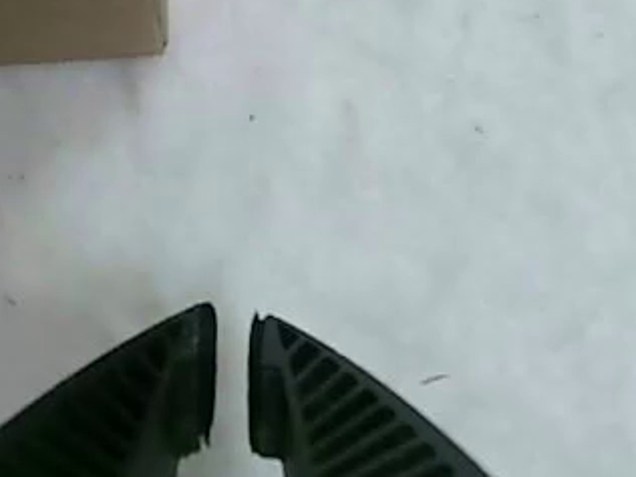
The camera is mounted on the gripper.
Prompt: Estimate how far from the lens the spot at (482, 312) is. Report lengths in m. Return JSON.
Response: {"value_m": 0.196}

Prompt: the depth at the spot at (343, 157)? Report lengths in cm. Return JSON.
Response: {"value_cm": 19.5}

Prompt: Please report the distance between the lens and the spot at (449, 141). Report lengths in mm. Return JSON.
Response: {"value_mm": 198}

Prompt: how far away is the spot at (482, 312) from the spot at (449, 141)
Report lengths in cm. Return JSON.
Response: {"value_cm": 3.7}

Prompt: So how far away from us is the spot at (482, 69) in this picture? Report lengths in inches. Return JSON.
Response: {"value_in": 7.9}

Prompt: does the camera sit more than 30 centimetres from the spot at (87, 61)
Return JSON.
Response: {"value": false}

